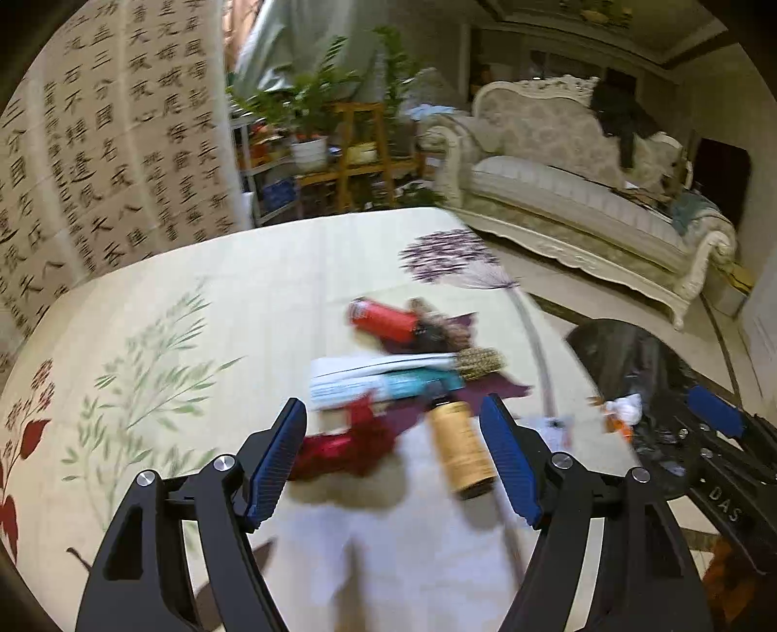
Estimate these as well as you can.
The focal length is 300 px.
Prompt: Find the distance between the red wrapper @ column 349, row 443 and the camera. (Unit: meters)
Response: 0.134 meters

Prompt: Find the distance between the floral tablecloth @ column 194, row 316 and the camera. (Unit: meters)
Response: 0.244 meters

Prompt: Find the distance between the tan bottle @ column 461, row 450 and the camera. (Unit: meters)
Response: 0.138 meters

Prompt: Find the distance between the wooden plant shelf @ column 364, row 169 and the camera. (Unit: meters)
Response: 1.099 meters

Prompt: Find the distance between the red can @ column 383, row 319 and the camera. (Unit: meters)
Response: 0.211 meters

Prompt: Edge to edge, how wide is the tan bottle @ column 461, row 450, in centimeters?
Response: 2.1 centimeters

